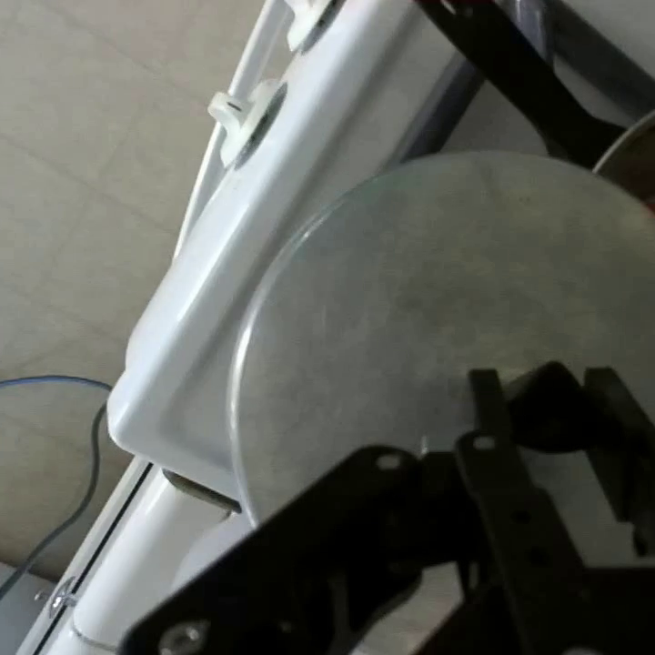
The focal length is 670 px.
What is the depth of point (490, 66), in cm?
25.3
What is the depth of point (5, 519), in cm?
128.8
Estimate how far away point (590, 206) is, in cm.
19.3
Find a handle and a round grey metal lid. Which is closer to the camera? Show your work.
Handle: at (480, 35), depth ≈ 24.9 cm
Round grey metal lid: at (484, 262), depth ≈ 18.7 cm
Comparison: 18.7 < 24.9
Closer: round grey metal lid
